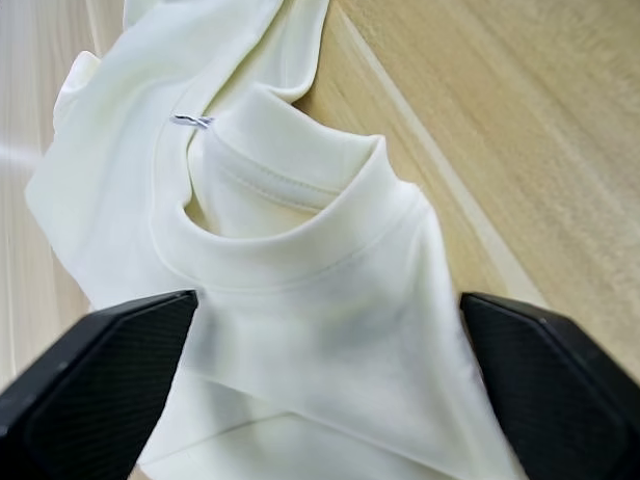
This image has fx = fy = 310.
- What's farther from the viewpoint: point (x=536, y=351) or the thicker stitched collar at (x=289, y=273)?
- The thicker stitched collar at (x=289, y=273)
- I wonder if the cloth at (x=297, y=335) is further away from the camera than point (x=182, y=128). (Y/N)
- N
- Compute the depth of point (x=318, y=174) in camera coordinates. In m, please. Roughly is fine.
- 0.10 m
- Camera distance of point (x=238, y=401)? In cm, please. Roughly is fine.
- 10 cm
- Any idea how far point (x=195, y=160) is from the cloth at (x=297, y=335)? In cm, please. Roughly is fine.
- 8 cm
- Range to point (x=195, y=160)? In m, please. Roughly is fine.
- 0.13 m
